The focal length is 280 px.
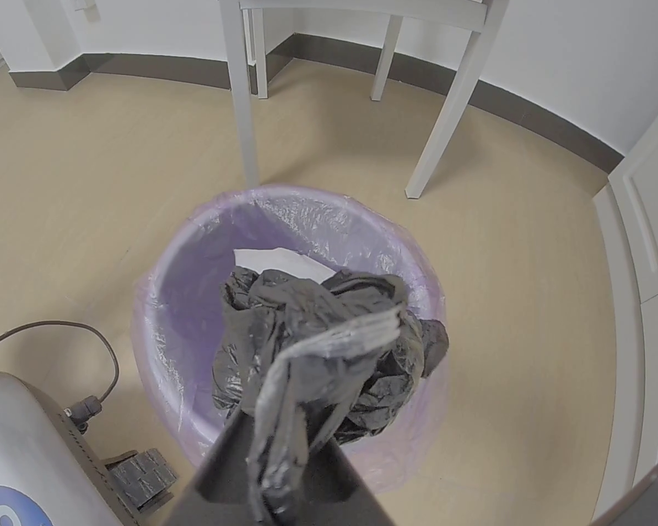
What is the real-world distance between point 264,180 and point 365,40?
608 mm

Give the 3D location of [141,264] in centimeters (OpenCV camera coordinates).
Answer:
(-34.1, 0.7, 45.1)

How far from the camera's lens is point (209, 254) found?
249 mm

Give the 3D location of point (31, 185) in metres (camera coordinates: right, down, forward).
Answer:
(-0.783, -0.201, 0.485)

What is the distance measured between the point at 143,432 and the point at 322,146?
0.67 meters

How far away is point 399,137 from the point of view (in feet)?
2.29

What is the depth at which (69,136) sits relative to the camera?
1.899 feet

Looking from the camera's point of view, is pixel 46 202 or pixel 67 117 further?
pixel 67 117

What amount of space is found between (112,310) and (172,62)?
77.0 centimetres

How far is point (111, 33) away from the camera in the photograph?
598mm

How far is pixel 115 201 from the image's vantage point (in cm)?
50.3

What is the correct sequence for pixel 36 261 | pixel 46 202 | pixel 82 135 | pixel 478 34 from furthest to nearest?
pixel 82 135 > pixel 46 202 > pixel 36 261 > pixel 478 34

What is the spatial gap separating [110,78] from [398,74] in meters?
1.04

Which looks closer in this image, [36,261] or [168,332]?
[168,332]

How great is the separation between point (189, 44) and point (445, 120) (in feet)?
2.35

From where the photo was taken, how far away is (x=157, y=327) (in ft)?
0.62

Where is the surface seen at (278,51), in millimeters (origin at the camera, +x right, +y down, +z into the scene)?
(-131, -642, 728)

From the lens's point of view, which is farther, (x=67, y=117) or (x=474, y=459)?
(x=67, y=117)

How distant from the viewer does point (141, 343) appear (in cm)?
18.4

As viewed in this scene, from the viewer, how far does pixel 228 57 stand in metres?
0.30

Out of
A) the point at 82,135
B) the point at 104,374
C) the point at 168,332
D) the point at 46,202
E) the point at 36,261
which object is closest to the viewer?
the point at 168,332

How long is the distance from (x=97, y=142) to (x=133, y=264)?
0.45 meters

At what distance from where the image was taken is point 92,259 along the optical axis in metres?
0.44
